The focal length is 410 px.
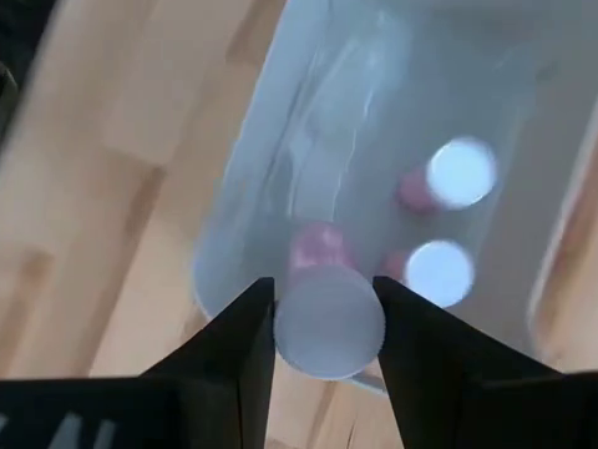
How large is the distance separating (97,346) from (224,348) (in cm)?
19.5

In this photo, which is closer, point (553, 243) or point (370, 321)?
point (370, 321)

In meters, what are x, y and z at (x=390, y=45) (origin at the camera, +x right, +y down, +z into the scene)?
(0.052, -0.102, 0.229)

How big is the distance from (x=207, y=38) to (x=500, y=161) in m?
0.18

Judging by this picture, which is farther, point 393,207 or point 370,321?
point 393,207

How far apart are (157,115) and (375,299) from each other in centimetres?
18.7

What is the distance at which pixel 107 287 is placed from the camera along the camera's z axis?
0.743 ft

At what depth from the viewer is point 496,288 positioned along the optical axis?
226mm

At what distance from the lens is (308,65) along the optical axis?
0.739ft

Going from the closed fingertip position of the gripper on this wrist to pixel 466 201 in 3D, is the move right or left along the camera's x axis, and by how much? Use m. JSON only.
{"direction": "right", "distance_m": 0.060}

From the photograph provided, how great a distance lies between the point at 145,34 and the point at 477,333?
0.781 feet

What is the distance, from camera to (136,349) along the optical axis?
225 millimetres

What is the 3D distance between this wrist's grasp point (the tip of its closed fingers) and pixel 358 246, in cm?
12.0

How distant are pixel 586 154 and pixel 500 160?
0.05 meters

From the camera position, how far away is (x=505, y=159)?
0.23 metres

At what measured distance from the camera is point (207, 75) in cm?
23.0

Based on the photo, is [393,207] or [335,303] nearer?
[335,303]

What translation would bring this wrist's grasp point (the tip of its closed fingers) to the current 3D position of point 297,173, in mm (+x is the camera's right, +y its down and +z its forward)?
(-10, -46, 118)

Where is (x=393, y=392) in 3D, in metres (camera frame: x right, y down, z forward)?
(0.020, 0.036, 0.088)

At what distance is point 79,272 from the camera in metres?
0.23

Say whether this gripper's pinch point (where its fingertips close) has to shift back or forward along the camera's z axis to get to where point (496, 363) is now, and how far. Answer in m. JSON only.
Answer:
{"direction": "back", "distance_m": 0.048}

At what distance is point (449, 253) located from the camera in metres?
0.16

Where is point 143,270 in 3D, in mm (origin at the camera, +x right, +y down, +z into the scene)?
(-88, 26, 227)

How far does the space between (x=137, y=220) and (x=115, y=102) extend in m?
0.07

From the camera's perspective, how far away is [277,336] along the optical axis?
9.1 cm
